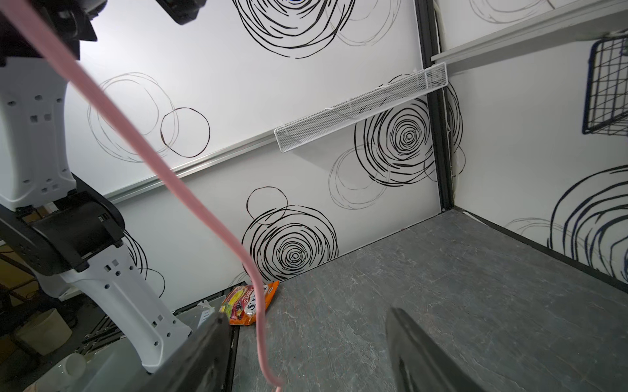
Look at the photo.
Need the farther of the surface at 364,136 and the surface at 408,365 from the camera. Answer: The surface at 364,136.
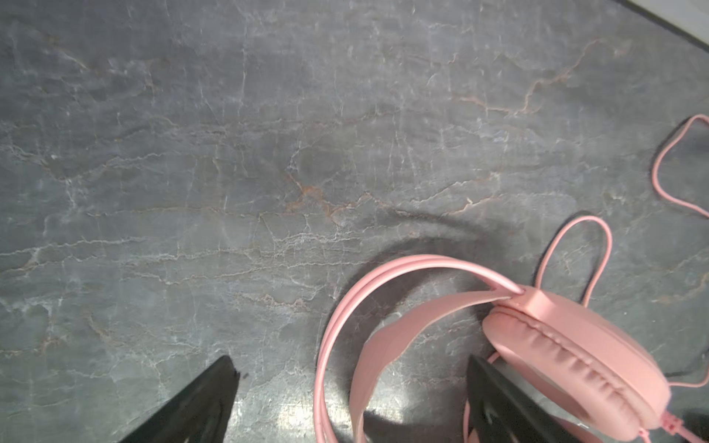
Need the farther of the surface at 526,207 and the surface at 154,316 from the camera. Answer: The surface at 526,207.
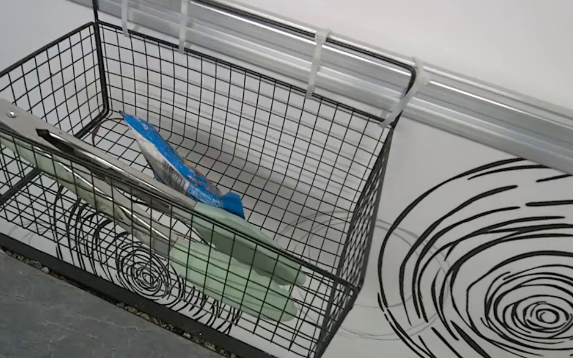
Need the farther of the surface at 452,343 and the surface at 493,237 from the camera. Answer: The surface at 452,343.
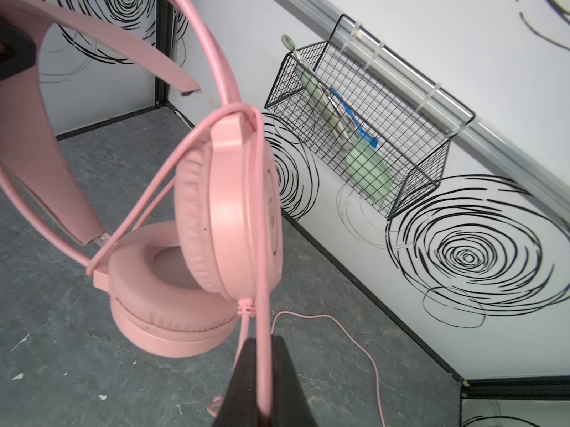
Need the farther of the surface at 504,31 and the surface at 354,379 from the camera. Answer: The surface at 354,379.
